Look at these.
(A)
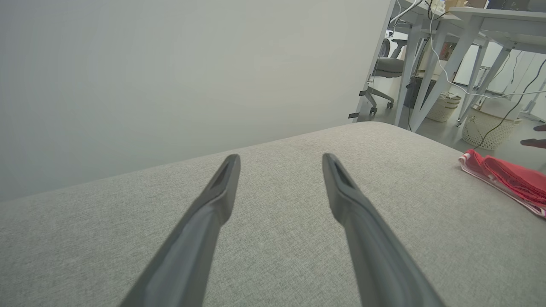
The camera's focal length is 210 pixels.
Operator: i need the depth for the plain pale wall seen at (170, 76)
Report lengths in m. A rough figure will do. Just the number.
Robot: 0.45
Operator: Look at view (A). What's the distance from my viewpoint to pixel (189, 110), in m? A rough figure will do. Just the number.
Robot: 0.50
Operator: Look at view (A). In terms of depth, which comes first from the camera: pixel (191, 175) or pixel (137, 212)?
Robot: pixel (137, 212)
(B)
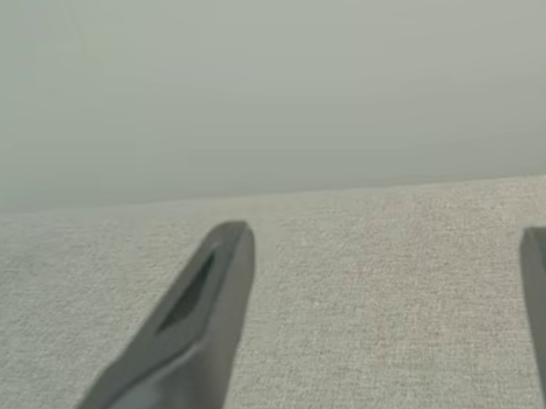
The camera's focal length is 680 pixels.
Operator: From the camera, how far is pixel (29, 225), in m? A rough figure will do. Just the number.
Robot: 0.56
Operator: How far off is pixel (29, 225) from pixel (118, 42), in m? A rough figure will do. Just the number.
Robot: 0.26
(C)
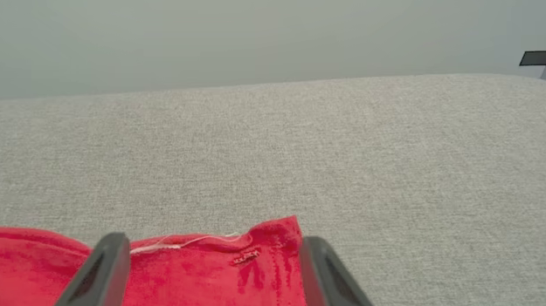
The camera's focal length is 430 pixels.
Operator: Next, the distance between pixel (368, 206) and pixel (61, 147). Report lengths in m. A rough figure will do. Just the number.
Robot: 0.21
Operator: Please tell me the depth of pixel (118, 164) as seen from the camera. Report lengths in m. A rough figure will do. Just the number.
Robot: 0.27
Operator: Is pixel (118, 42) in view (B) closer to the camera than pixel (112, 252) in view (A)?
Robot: No.
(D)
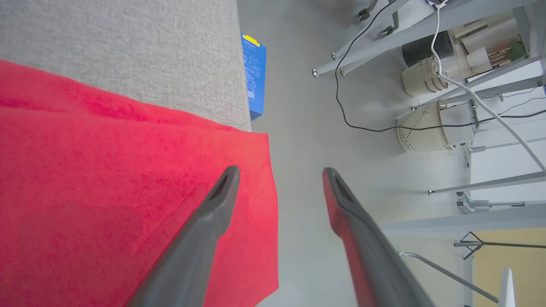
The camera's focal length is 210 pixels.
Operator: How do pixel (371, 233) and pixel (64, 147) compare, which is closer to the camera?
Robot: pixel (371, 233)
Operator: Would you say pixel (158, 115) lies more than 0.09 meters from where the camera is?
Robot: Yes.
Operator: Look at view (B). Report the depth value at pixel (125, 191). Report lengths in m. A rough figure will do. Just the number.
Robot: 0.85
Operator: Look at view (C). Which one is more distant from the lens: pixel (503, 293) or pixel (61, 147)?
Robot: pixel (61, 147)
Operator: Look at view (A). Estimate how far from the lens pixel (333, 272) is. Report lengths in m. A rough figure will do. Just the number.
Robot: 0.18
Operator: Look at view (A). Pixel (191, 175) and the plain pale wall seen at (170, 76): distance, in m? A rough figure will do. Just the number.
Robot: 0.27
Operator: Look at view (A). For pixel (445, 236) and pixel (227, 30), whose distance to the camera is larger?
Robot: pixel (227, 30)
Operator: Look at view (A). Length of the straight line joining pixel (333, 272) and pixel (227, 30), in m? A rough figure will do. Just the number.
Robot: 0.49
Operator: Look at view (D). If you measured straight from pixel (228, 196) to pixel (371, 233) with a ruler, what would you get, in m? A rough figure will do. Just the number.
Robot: 0.06
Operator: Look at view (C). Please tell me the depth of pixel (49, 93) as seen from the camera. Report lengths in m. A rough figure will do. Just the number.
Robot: 0.59
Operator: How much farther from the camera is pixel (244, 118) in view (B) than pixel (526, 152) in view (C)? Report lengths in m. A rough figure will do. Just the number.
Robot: 0.43
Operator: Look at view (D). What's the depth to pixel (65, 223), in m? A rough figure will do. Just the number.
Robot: 0.11
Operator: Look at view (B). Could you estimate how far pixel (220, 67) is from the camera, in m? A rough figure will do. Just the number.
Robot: 0.72
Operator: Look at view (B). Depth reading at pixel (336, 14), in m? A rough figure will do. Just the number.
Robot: 0.64
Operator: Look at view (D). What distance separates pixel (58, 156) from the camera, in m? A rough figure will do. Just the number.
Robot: 0.12
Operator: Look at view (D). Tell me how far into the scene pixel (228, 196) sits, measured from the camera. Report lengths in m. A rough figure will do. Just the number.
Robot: 0.09
